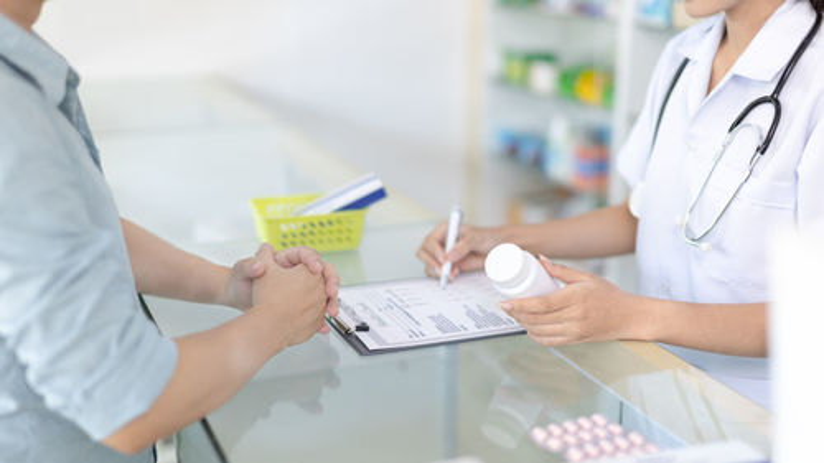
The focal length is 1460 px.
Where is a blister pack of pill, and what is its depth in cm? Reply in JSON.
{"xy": [590, 439], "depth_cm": 144.8}
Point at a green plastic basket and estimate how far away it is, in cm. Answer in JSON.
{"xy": [305, 226], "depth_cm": 194.0}
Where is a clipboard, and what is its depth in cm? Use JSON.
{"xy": [421, 315], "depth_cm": 170.8}
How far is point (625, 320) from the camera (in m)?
1.644
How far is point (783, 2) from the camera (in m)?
1.814
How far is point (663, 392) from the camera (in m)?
1.541
